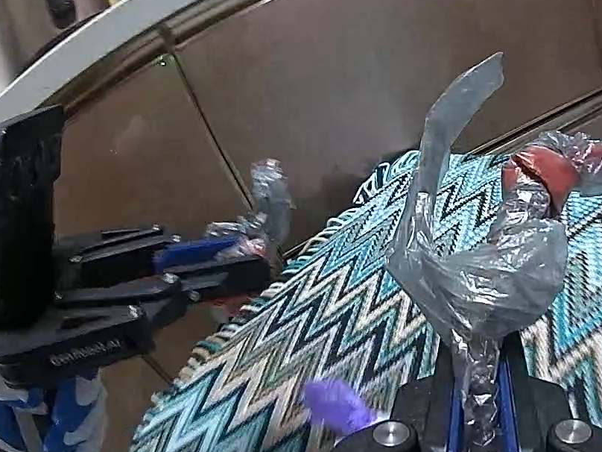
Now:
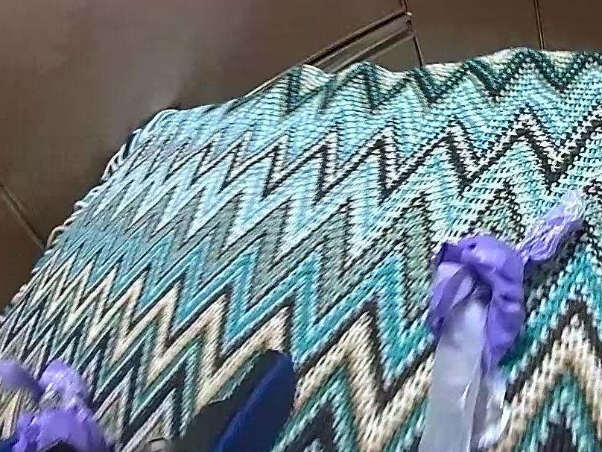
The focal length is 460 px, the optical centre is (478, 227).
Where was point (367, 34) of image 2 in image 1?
[577, 106]
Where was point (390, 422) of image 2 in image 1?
out of view
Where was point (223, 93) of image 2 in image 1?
[460, 143]
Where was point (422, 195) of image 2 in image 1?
out of view
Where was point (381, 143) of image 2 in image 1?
out of view
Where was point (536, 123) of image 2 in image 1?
out of view
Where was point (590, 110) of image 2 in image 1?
out of view
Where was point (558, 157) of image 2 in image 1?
out of view
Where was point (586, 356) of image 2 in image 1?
out of view
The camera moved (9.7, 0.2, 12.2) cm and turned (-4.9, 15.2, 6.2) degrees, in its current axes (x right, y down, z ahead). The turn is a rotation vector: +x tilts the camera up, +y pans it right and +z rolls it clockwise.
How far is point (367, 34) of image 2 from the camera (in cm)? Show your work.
Match in image 1: (577, 106)
Lens distortion: too large to triangulate
Depth by eye ≈ 57.4 cm
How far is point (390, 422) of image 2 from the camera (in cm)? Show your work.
Match in image 1: out of view, so can't triangulate
Depth by eye ≈ 14.9 cm
